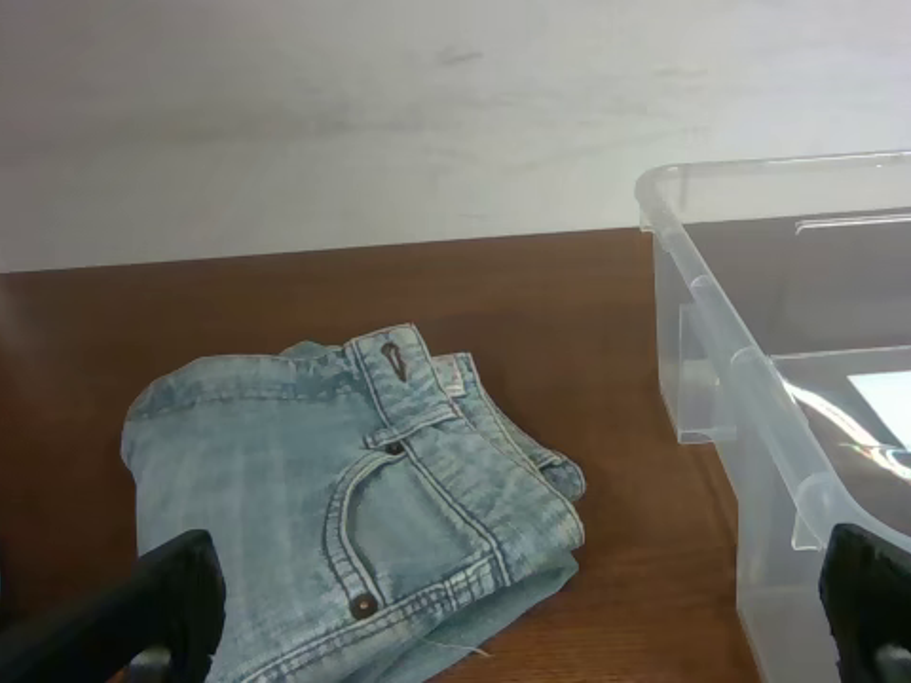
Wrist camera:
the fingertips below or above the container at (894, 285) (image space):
below
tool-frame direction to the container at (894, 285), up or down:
down
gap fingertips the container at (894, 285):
37.2 cm
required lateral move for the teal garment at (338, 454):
left
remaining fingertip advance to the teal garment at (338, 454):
18.8 cm
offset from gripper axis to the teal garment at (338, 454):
left 9.6 cm / down 11.8 cm
